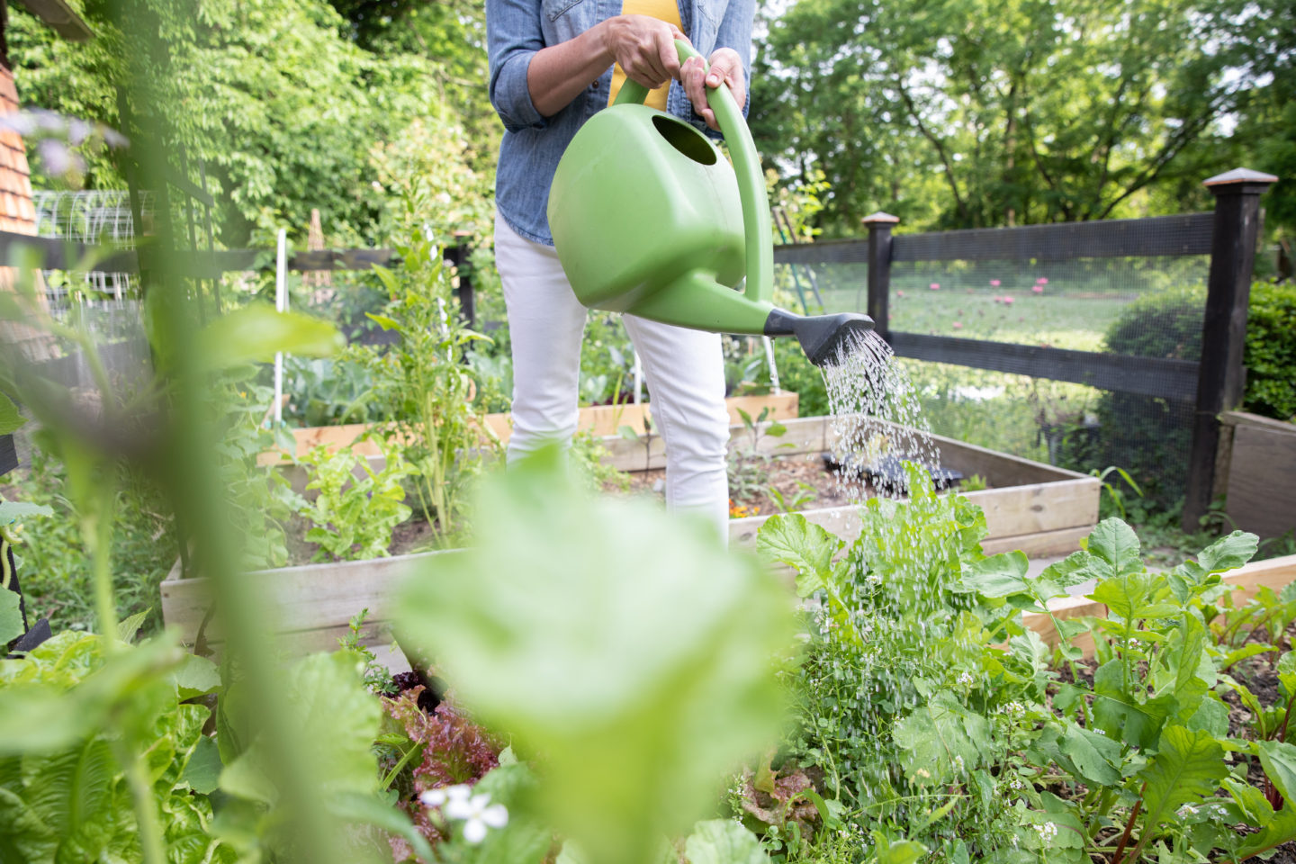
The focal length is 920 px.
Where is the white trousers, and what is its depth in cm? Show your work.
Location: (659, 356)
Edge pixels: (495, 263), (726, 475)
Span in pixels = sqrt((726 - 495)^2 + (475 - 263)^2) = 314 px
True span ≈ 56.8 cm
Depth = focal length * true span / span in pixels = 920 * 56.8 / 314 = 166.4 cm
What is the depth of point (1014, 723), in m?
1.26
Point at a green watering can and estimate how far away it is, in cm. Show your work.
Location: (675, 224)
Edge pixels: (577, 133), (828, 362)
Span in pixels = sqrt((828 - 577)^2 + (362 - 133)^2) = 340 px
True span ≈ 46.7 cm
Depth = focal length * true span / span in pixels = 920 * 46.7 / 340 = 126.4 cm
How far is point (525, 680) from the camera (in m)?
0.47
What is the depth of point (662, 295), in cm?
127.9
